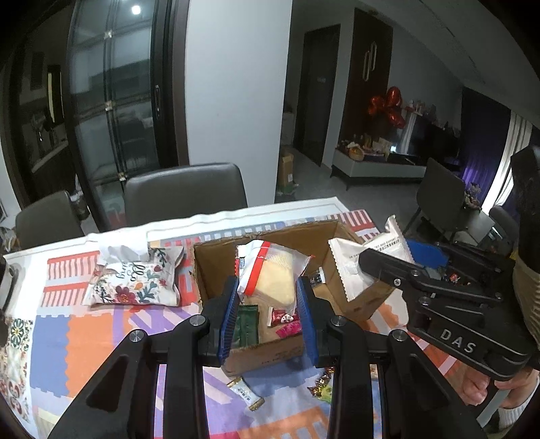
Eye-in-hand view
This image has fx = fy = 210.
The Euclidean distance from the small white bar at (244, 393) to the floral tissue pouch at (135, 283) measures 25.7 centimetres.
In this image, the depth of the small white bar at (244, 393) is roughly 23.0 centimetres.
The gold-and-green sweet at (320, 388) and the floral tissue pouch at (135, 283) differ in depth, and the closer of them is the gold-and-green sweet.
